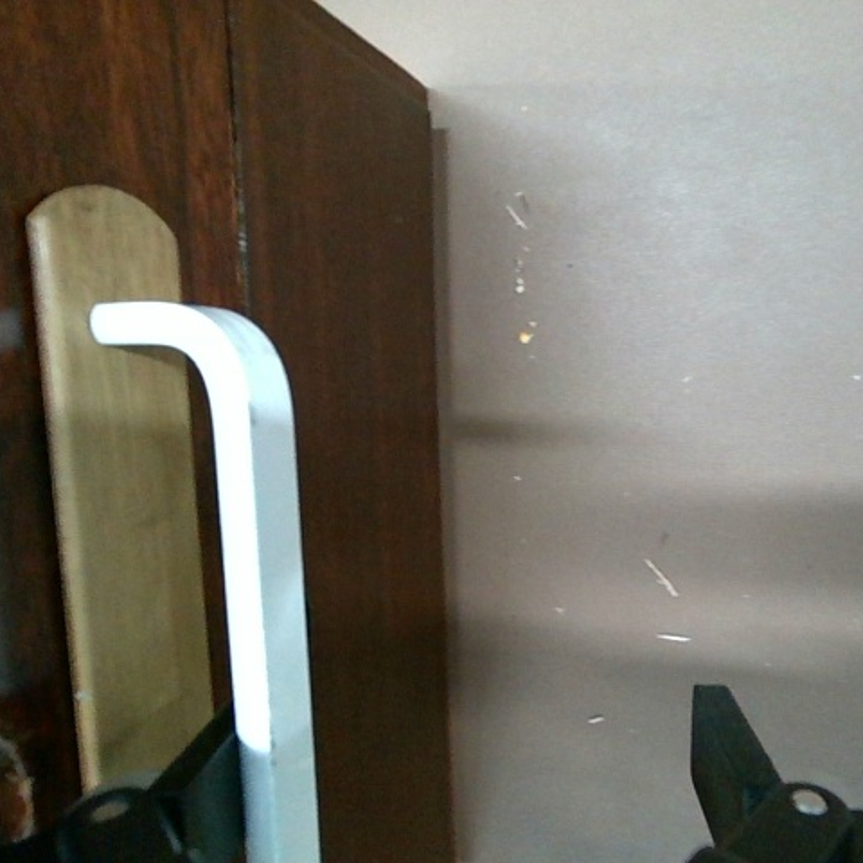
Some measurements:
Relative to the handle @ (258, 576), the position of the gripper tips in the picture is lower.
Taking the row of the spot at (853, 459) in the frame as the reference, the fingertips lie below it.
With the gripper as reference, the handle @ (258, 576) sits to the left.
